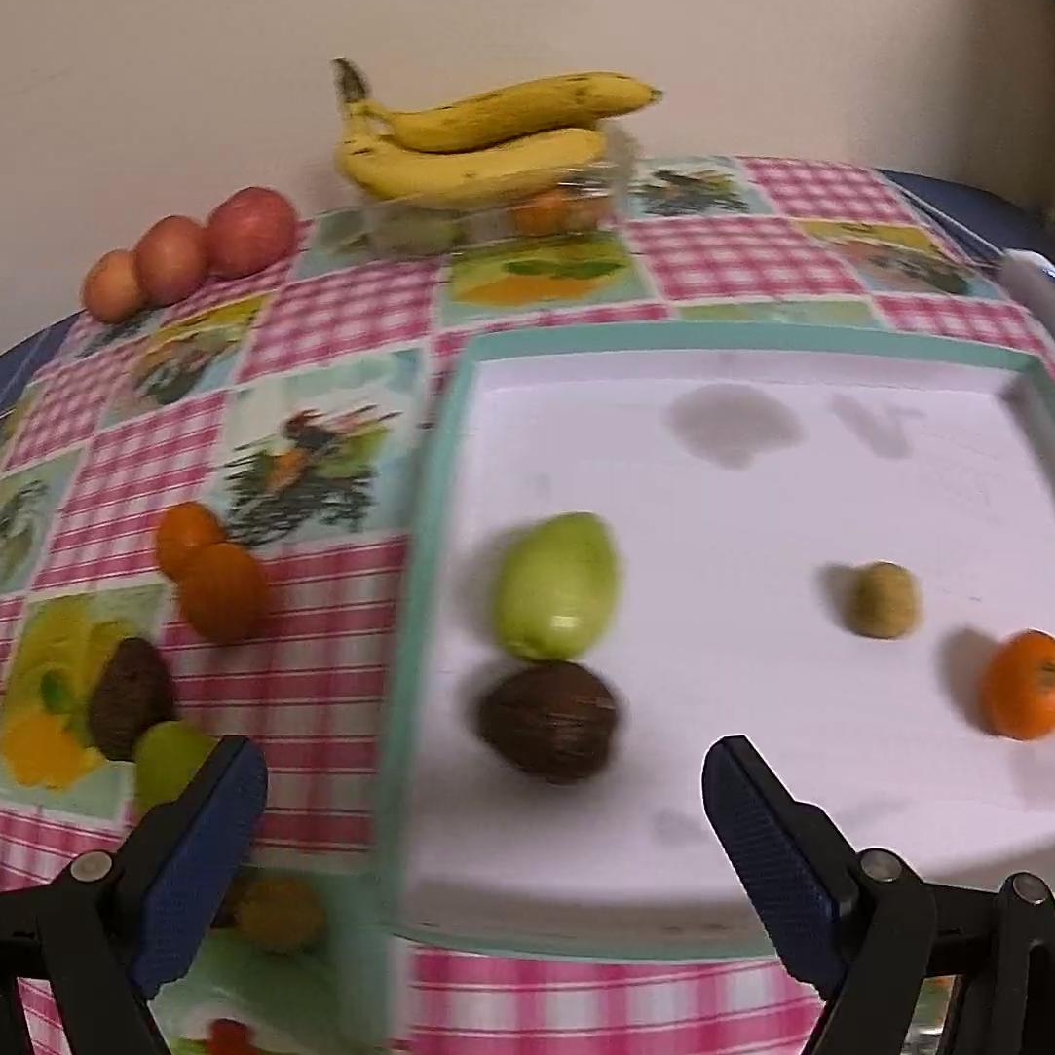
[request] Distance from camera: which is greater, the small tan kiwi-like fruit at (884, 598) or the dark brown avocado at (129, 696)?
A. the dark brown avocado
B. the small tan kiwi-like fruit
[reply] A.
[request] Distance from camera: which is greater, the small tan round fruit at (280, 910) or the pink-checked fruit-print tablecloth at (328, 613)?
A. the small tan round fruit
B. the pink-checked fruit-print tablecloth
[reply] B.
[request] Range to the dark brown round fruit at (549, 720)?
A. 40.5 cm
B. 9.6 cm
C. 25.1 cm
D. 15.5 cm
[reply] D.
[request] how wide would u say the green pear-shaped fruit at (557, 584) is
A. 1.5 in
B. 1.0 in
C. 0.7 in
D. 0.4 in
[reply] A.
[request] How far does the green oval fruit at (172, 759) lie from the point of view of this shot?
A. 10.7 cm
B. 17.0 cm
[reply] B.
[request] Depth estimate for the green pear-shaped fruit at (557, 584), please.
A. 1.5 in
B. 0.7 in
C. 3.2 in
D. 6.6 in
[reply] D.
